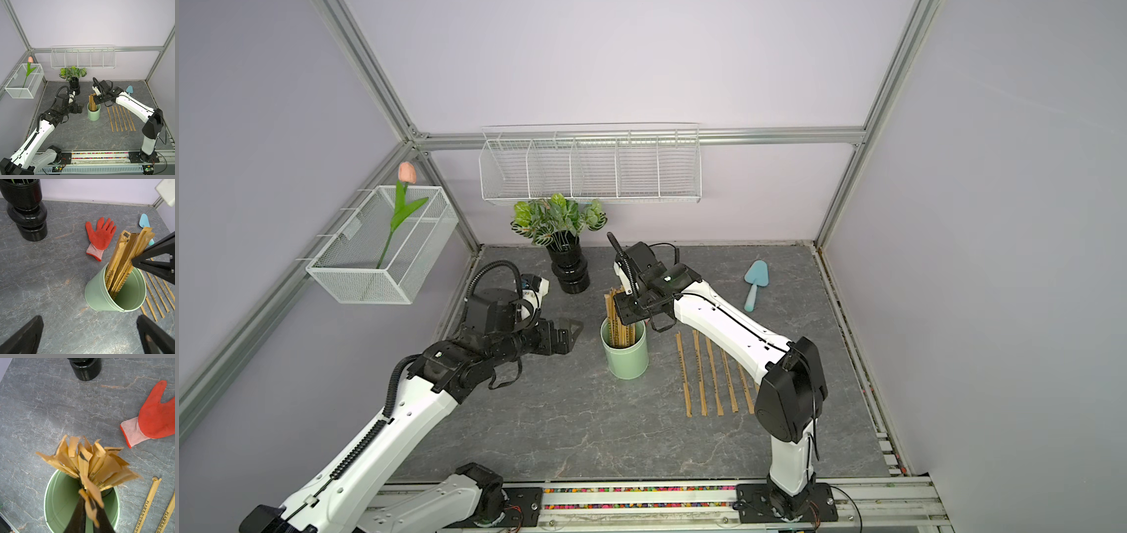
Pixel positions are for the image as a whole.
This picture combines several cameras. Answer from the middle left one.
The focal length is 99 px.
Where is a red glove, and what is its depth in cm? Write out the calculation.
Position in the image: (99, 236)
Opposite edges: (86, 231), (110, 242)
Apparent size = √((110 − 86)² + (242 − 231)²) = 26 px
True size ≈ 11.1 cm
Distance = focal length × true size / apparent size = 99 × 11.1 / 26 = 42.3 cm
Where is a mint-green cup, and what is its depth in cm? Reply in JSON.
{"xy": [98, 294], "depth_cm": 22.0}
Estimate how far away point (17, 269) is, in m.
0.305
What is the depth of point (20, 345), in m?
0.067
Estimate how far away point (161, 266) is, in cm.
14.9
